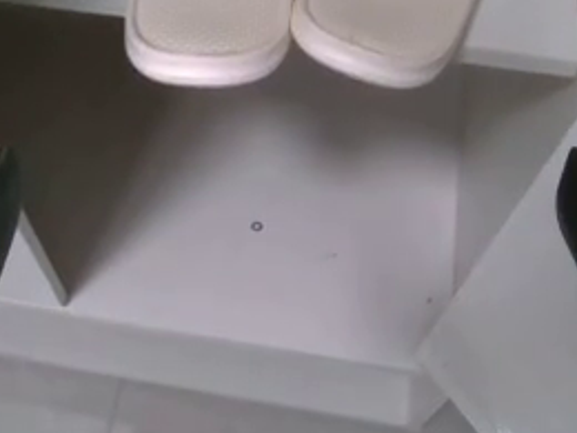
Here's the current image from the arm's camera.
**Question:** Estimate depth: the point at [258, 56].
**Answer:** 0.304 m

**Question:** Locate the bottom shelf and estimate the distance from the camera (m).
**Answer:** [249, 232], 0.509 m

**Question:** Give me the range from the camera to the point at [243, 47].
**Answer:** 0.304 m

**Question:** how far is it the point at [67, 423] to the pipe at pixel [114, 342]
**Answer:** not in this picture

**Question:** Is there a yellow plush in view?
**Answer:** no

